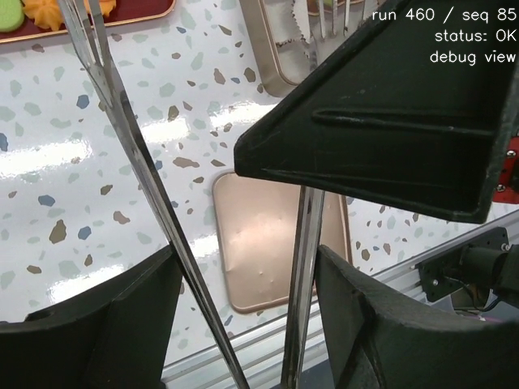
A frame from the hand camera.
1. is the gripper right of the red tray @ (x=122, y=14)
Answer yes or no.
Yes.
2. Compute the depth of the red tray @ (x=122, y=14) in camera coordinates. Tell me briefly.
It's 34.9 centimeters away.
